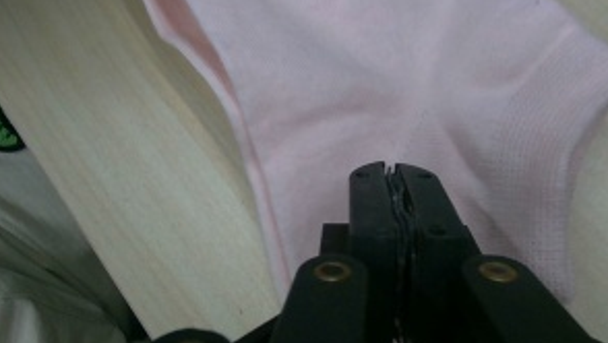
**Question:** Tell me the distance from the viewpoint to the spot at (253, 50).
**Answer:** Roughly 11.4 centimetres.

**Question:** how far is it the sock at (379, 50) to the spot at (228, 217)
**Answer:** Roughly 6.2 centimetres.

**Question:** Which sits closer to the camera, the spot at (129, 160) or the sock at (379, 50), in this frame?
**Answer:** The sock at (379, 50).

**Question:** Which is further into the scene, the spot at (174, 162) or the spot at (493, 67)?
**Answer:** The spot at (174, 162).

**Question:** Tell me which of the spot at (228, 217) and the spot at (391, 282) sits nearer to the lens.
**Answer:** The spot at (391, 282).

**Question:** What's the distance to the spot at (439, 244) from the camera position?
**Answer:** Roughly 7.0 centimetres.

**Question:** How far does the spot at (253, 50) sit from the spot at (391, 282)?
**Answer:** Roughly 6.8 centimetres.

